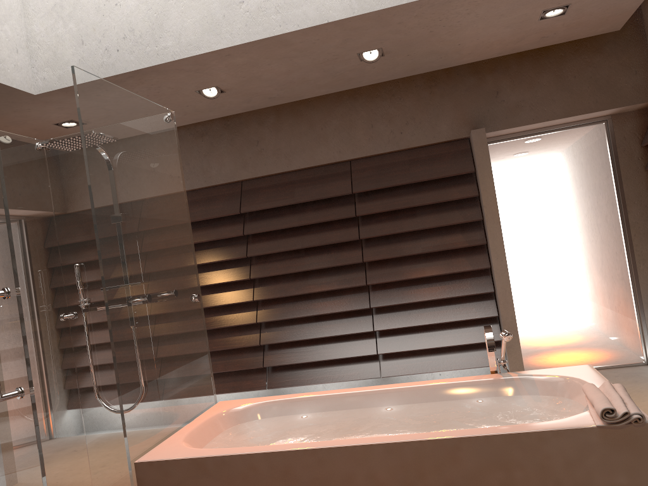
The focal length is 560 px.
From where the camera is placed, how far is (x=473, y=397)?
281cm

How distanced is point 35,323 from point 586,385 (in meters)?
2.83

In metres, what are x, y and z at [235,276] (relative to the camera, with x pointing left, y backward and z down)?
(0.76, -4.82, 0.29)

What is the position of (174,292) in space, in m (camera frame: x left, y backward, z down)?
(0.78, -2.94, 0.26)

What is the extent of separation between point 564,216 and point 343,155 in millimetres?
1863

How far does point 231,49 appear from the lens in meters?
3.26

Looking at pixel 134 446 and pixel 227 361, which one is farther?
pixel 227 361

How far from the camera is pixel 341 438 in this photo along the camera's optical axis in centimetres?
251

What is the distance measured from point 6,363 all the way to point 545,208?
3969mm

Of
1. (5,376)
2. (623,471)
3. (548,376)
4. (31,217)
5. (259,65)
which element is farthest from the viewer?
(259,65)

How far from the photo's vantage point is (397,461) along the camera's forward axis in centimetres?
211

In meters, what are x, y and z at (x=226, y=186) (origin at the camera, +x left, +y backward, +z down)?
(0.87, -4.97, -0.50)

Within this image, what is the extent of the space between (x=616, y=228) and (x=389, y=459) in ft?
10.8

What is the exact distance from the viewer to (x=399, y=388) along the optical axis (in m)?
2.92

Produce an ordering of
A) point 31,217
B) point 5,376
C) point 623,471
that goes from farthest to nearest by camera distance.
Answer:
1. point 31,217
2. point 5,376
3. point 623,471

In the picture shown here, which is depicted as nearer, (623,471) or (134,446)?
(623,471)

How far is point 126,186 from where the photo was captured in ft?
8.71

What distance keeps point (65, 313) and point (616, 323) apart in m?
4.06

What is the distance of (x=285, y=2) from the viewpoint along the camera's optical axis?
10.3 ft

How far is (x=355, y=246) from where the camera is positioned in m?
4.65

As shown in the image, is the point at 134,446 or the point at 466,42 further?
the point at 466,42

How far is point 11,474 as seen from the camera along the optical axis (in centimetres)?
216

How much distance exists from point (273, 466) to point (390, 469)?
0.46 m
